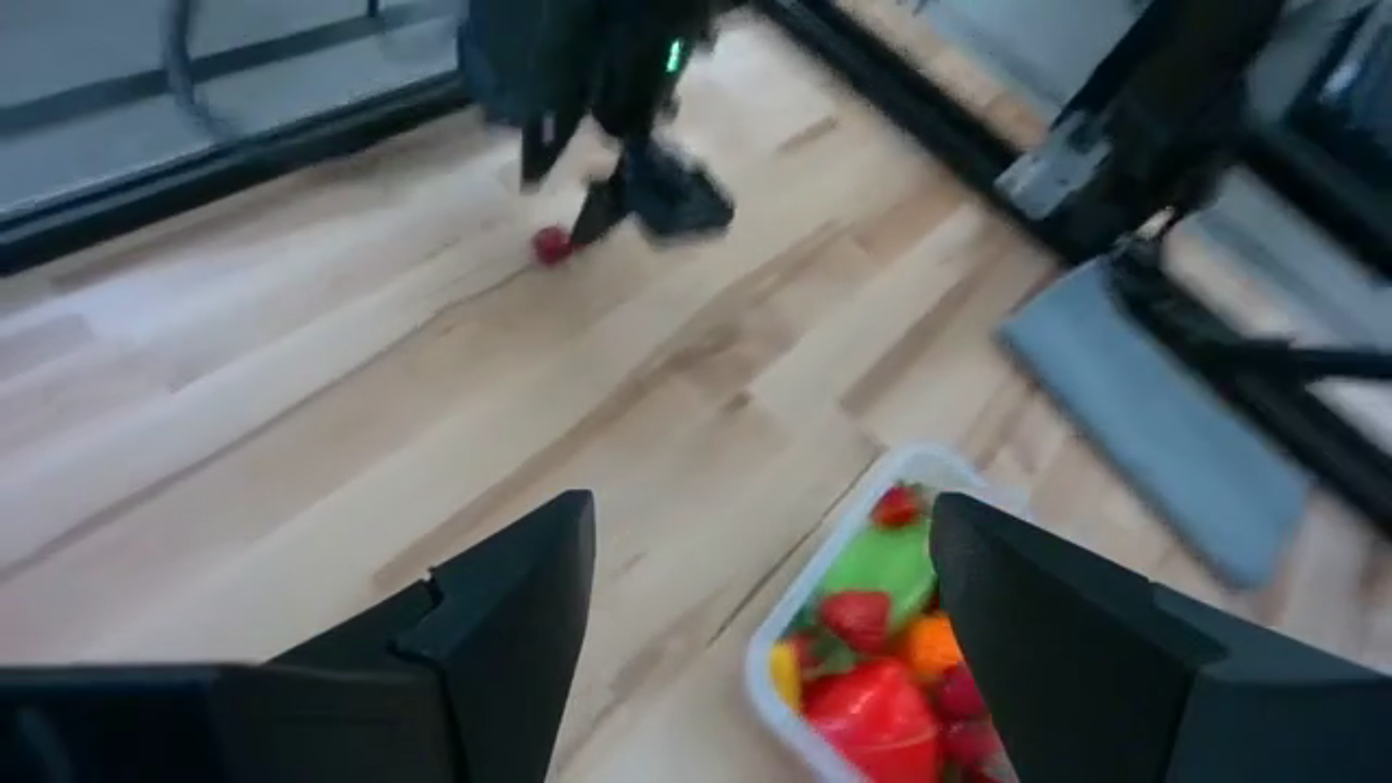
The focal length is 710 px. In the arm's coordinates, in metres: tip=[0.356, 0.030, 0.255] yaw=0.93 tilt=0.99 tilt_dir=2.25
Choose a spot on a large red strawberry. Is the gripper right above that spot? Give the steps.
Large red strawberry: at (853, 612)
Going straight down, the gripper lands at: (523, 748)
Gap right in the image ≈ 0.128 m
Gap up in the image ≈ 0.052 m
Image right, in the arm's axes = (cos(yaw), sin(yaw)) = (cos(0.93), sin(0.93)) = (0.598, 0.802)
Image up, in the arm's axes = (-sin(yaw), cos(yaw)) = (-0.802, 0.598)
Move = gap right × image right + gap up × image up = 0.128 × (0.598, 0.802) + 0.052 × (-0.802, 0.598) = (0.035, 0.134) m
New position = tip + move = (0.356, 0.030) + (0.035, 0.134) = (0.391, 0.164) m
Distance to move = √(0.035² + 0.134²) = 0.138 m
Lined up (within 0.02 m)? 0.138 ≥ 0.02, so no
